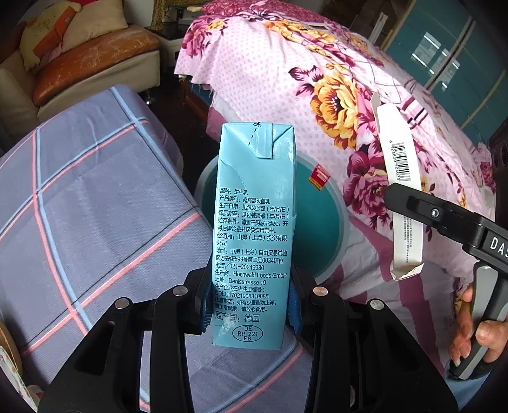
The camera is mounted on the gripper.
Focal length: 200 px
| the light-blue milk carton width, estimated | 37 mm |
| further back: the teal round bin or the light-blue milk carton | The teal round bin |
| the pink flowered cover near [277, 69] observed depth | 278 mm |
